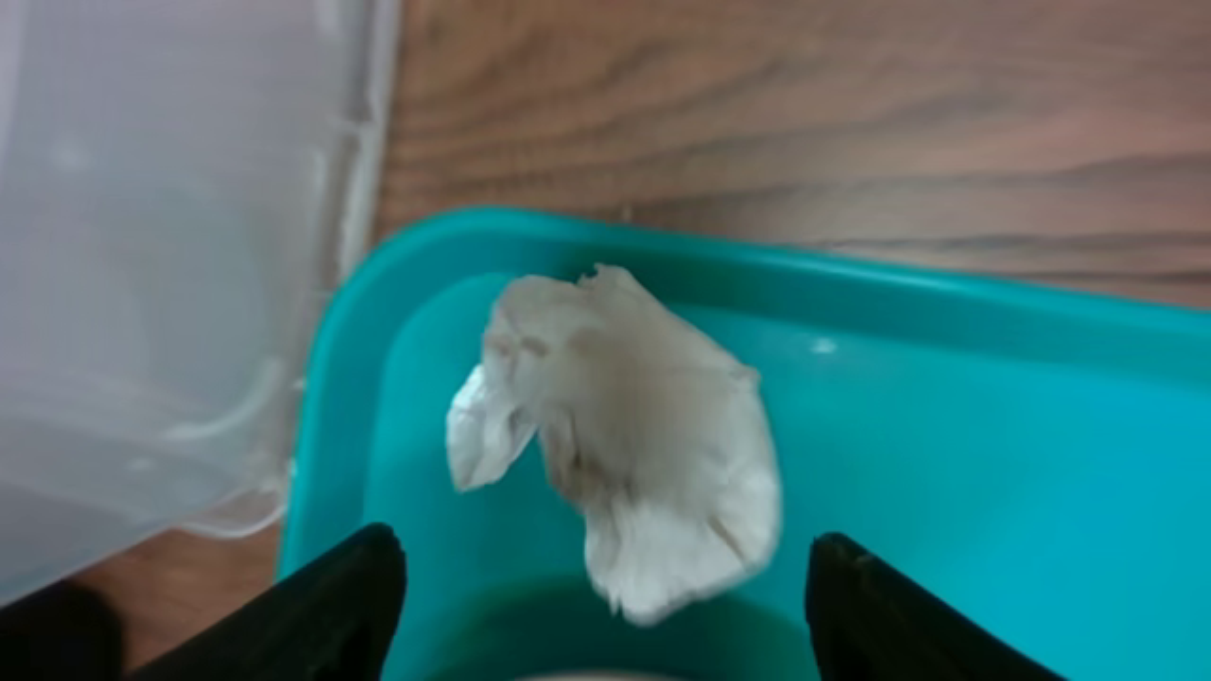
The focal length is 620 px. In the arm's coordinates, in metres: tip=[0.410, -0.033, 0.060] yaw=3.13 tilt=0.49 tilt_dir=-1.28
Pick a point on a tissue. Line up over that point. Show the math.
Tissue: at (602, 377)
Spot straight below the gripper: (618, 525)
Error right in the image ≈ -0.002 m
Error up in the image ≈ 0.028 m
Image right, in the arm's axes = (cos(yaw), sin(yaw)) = (cos(3.13), sin(3.13)) = (-1.000, 0.012)
Image up, in the arm's axes = (-sin(yaw), cos(yaw)) = (-0.012, -1.000)
Move = error right × image right + error up × image up = -0.002 × (-1.000, 0.012) + 0.028 × (-0.012, -1.000) = (0.002, -0.028) m
New position = tip + move = (0.410, -0.033) + (0.002, -0.028) = (0.412, -0.061) m
Length of the move = √(0.002² + (-0.028)²) = 0.028 m
Lined up to begin with (within 0.02 m)? 0.028 ≥ 0.02, so no
